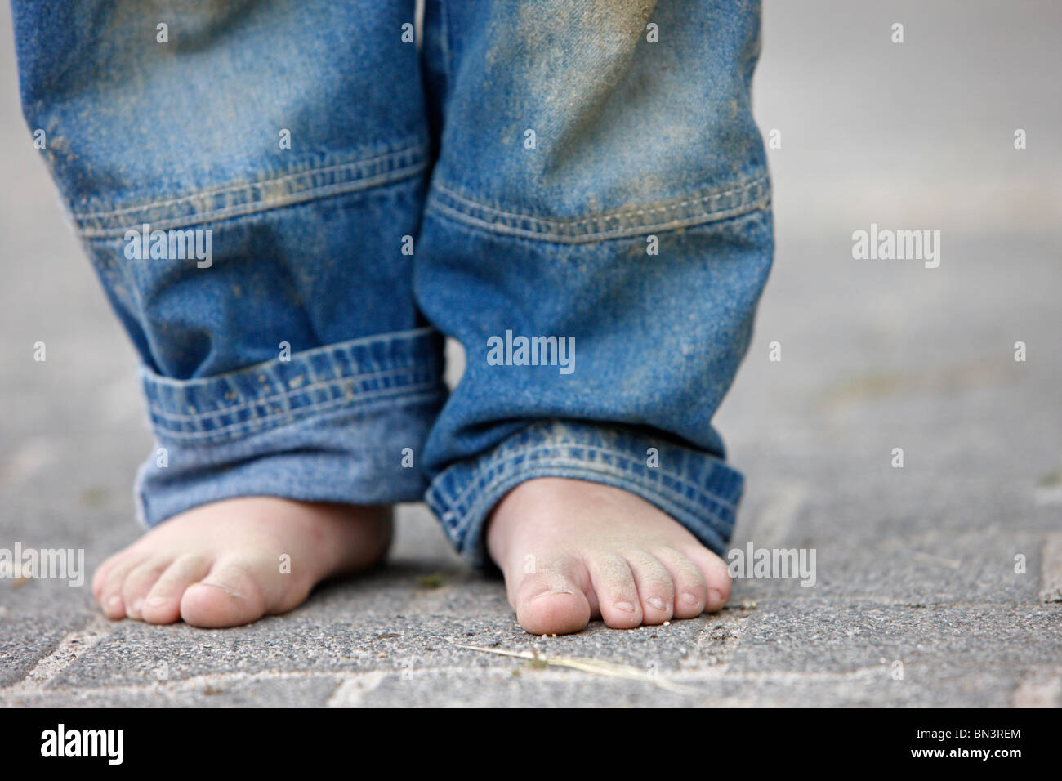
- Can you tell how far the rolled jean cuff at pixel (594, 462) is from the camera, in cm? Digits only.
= 50
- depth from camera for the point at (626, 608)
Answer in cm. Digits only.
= 45
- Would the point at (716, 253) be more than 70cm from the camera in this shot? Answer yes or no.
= No
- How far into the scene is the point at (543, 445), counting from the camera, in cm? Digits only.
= 50
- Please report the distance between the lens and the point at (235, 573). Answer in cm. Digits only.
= 48
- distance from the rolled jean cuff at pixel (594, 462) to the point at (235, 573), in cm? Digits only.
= 11
